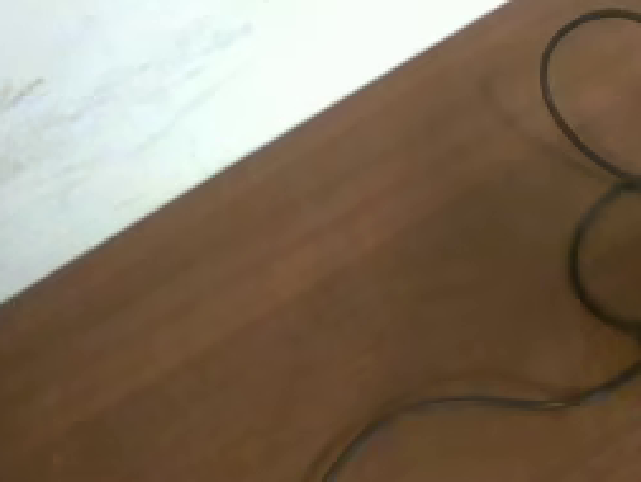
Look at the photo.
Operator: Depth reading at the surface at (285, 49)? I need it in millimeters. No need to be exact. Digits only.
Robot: 682
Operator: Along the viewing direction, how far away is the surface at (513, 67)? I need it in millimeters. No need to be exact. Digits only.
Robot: 700
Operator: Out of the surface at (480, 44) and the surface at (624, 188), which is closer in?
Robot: surface at (624, 188)
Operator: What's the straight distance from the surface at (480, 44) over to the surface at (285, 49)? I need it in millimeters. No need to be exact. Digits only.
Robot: 173
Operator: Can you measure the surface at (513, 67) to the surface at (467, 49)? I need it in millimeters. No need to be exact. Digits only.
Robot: 48
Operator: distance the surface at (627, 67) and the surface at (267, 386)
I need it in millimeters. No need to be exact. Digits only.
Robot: 387
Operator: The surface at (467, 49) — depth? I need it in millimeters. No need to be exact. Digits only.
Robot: 726
